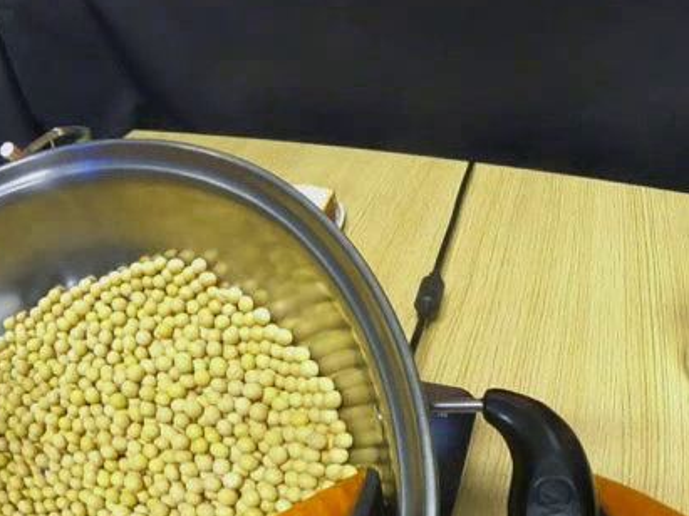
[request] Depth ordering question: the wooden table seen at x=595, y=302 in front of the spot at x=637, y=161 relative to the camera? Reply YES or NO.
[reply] YES
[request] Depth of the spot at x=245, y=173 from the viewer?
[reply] 17.5 centimeters
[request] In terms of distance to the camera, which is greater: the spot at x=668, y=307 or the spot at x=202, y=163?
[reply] The spot at x=668, y=307
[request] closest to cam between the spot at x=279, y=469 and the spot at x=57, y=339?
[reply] The spot at x=279, y=469
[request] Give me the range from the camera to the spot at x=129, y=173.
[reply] 19.3 centimeters
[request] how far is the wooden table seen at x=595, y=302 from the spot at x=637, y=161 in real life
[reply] 23.5 centimeters
